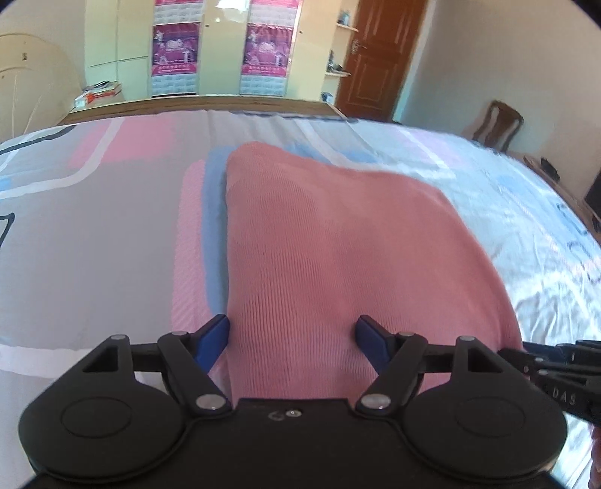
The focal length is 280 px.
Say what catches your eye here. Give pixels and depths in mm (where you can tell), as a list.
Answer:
- chair (496, 127): 1845 mm
- wooden footboard (188, 105)
- pink knitted cloth (338, 241)
- brown door (375, 60): 2579 mm
- bed sheet (94, 233): 206 mm

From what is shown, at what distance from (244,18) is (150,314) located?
2.466 meters

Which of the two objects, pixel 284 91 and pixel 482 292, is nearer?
pixel 482 292

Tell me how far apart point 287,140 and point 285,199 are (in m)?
0.220

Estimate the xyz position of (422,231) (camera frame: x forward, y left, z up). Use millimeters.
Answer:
(237, -117, 22)

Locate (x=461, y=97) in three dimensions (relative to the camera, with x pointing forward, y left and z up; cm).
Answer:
(219.9, -174.8, 165.5)

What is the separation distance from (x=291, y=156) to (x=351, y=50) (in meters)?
3.104

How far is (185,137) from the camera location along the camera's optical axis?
35.8cm

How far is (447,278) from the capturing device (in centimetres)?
20.5

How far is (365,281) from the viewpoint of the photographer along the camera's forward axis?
18.0 cm

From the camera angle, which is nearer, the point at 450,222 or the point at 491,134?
the point at 450,222

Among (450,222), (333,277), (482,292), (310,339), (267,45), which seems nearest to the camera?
(310,339)

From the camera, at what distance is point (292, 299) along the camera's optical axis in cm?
15.4

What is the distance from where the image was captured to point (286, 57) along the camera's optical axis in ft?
6.541

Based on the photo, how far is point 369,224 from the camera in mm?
226

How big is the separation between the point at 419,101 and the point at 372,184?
11.263 feet

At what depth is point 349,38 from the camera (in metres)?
2.320

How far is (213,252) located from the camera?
21.5cm
